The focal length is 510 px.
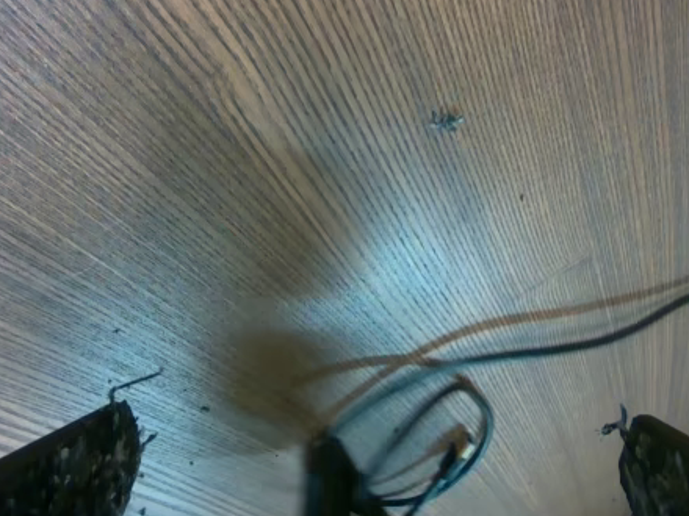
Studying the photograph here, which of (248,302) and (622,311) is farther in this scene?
(622,311)

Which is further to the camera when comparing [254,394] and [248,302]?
[254,394]

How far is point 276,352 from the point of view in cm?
21.0

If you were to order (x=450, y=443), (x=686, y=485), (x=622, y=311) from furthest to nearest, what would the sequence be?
(x=450, y=443), (x=622, y=311), (x=686, y=485)

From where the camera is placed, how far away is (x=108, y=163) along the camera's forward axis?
141mm

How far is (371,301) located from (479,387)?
0.378 feet

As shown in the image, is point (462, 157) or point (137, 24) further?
point (462, 157)

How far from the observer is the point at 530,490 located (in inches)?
17.04

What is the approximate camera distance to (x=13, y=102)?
0.125 metres

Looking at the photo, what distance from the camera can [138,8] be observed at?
12.0 cm

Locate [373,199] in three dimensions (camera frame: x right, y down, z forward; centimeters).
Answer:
(1.0, -2.0, 17.5)

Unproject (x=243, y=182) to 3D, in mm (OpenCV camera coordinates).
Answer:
(-30, -23, 156)

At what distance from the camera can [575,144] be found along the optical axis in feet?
0.616

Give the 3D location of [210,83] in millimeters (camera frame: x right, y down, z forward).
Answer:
(-35, -46, 135)

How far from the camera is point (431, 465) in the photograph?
0.330m

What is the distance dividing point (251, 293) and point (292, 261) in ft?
0.062

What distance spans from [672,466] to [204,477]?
0.226 meters

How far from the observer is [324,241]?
0.181m

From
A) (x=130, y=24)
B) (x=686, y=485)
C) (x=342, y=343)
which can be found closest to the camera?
(x=686, y=485)

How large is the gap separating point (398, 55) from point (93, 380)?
15.4 centimetres

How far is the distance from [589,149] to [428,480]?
25.3 centimetres

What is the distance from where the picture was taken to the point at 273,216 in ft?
0.549

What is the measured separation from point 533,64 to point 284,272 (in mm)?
110
